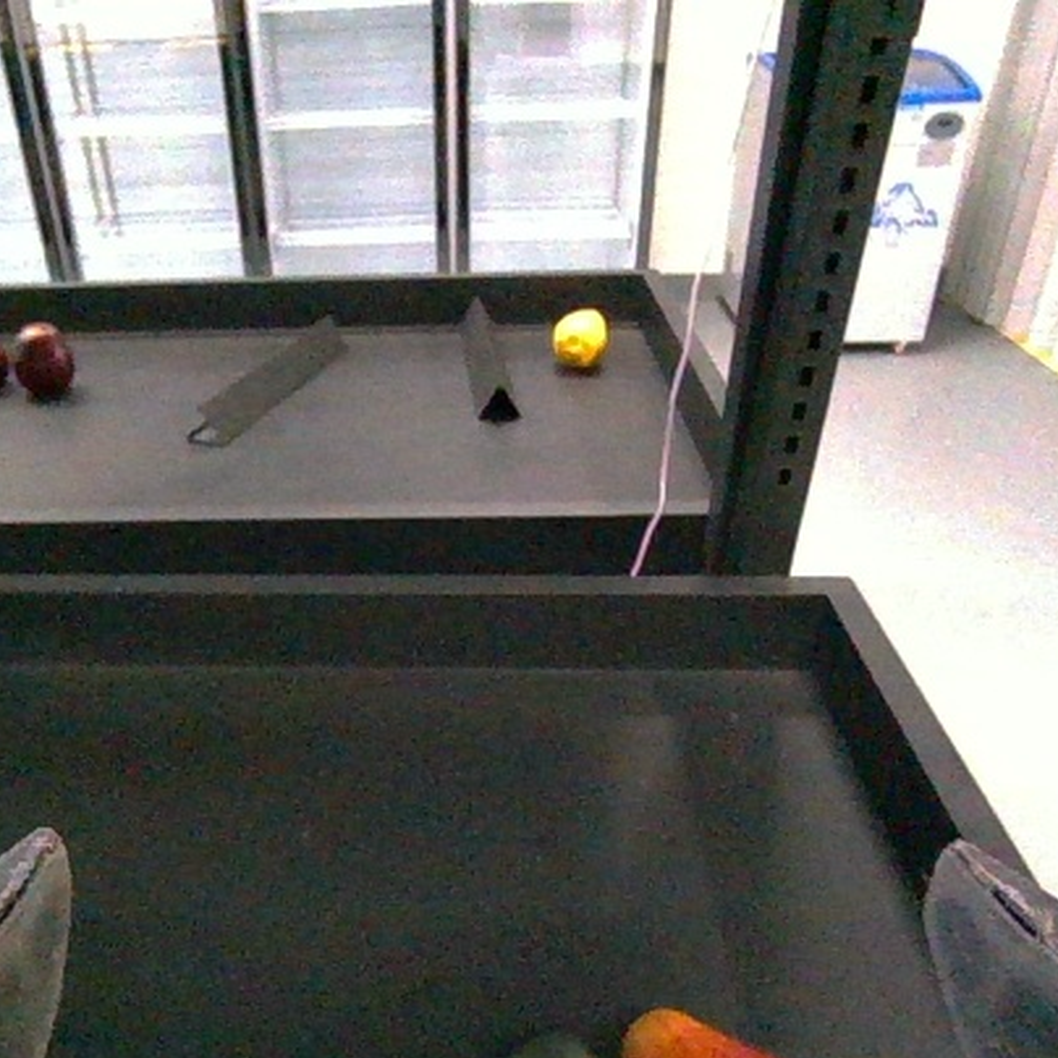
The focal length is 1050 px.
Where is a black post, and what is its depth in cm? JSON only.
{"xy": [844, 51], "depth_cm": 61.7}
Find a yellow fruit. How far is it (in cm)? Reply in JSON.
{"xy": [582, 333], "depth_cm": 132.7}
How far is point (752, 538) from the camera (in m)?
0.817
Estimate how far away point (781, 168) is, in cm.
66.6
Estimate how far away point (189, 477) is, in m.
1.114
